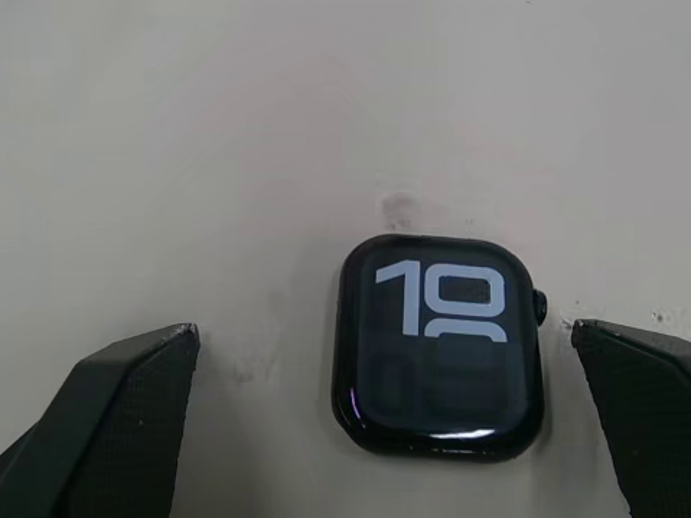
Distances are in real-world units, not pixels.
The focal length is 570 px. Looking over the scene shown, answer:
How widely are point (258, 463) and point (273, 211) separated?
5.2cm

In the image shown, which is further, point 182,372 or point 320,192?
point 320,192

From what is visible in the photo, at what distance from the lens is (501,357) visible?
99 millimetres

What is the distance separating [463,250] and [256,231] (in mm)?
42

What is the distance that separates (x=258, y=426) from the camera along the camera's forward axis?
98 millimetres

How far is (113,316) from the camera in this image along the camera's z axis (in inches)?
4.21

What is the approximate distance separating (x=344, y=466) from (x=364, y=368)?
1.7 cm

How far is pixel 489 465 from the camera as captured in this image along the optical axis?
0.097 m

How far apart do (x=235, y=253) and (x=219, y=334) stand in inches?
0.70

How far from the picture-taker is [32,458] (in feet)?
0.192

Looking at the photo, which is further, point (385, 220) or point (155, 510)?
point (385, 220)

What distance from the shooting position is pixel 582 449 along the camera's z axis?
0.100 metres

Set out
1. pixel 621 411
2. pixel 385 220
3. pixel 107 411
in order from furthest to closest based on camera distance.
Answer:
pixel 385 220 → pixel 621 411 → pixel 107 411

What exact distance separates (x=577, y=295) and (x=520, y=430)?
34mm

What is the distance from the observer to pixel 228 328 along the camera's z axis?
10.7cm

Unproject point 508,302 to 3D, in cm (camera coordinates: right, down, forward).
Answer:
(3.0, 0.8, 10.4)

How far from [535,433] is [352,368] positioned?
33mm

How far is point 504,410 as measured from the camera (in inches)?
3.73

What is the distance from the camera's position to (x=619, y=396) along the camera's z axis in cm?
8.7

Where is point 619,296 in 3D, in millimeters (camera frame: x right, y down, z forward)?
(55, 8, 114)

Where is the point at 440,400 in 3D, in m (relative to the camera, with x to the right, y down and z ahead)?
(0.016, 0.024, 0.095)

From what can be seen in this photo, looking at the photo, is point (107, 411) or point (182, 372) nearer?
point (107, 411)

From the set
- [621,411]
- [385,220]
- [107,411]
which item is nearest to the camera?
[107,411]
